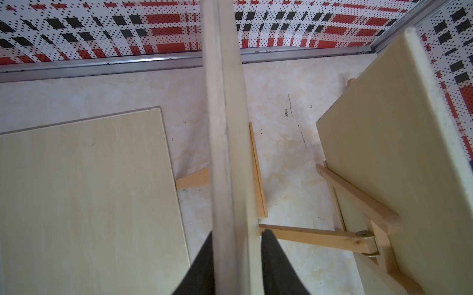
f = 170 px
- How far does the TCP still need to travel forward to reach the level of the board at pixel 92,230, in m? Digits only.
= 0.152
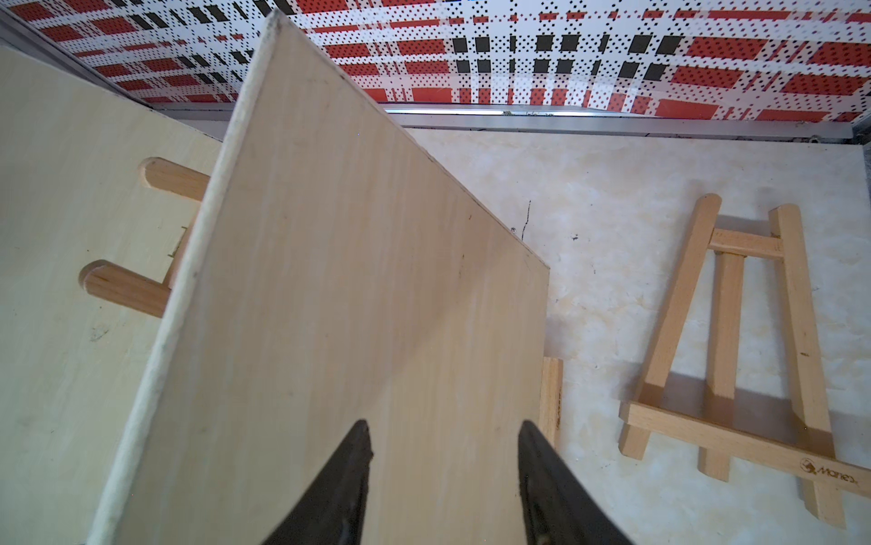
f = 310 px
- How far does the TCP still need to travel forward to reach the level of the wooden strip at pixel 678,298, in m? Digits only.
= 0.220
